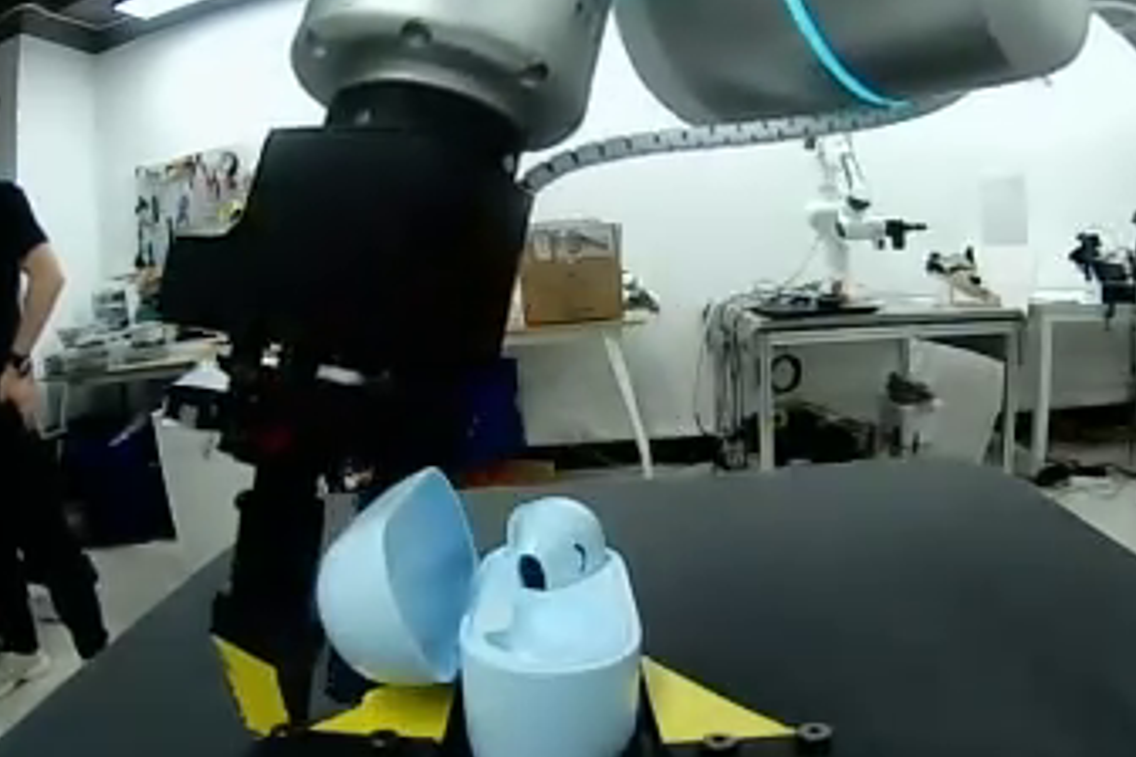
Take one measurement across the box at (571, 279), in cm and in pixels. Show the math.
Real span ≈ 34.8 cm
Endpoints: (567, 220), (574, 321)
Span in pixels = √((574 − 567)² + (321 − 220)²) = 101 px
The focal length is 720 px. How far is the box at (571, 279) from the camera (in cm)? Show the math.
Depth = focal length × real span / span in pixels = 720 × 34.8 / 101 = 248.1 cm
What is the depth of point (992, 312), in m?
2.080
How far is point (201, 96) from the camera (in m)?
3.045
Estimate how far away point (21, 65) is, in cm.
250.4
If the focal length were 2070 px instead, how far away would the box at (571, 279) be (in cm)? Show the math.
Depth = focal length × real span / span in pixels = 2070 × 34.8 / 101 = 713.2 cm
